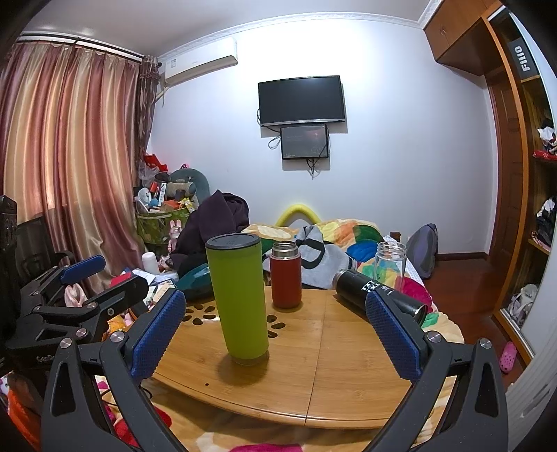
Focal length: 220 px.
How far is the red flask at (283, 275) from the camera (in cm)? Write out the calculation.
Real span ≈ 5.9 cm
Edges: (270, 276), (301, 274)
Span in pixels = √((301 − 270)² + (276 − 274)²) = 31 px
Depth = focal length × real span / span in pixels = 220 × 5.9 / 31 = 41.9 cm
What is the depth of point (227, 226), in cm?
113.5
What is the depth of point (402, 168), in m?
1.603
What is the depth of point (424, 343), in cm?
6.1
